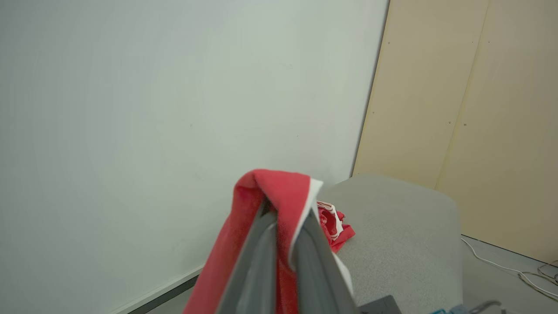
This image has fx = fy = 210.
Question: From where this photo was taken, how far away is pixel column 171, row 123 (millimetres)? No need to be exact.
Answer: 583

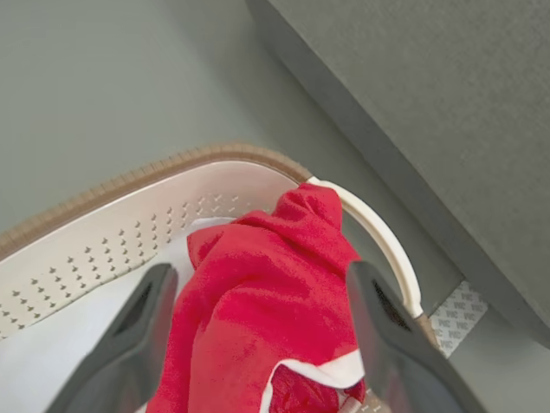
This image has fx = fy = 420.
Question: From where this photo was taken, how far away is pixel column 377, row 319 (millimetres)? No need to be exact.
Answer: 87

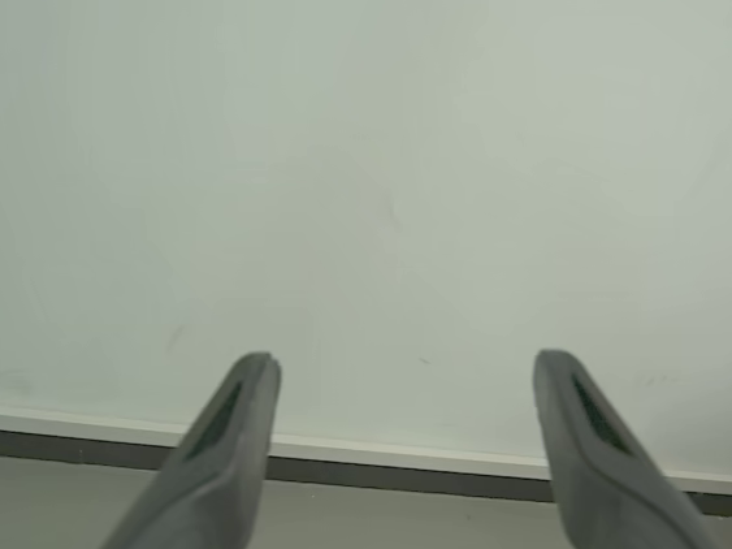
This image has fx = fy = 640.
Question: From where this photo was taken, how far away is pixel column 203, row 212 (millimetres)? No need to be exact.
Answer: 647

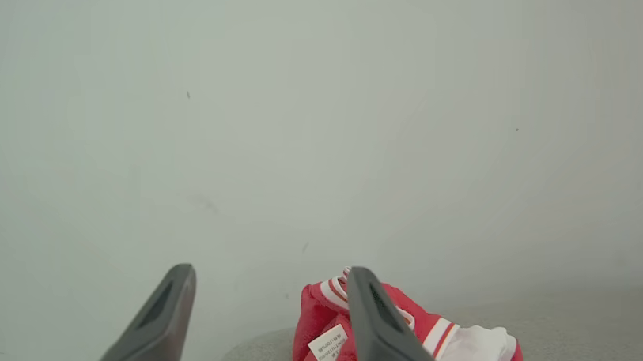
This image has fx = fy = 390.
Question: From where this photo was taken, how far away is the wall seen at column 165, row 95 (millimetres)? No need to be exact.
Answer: 548

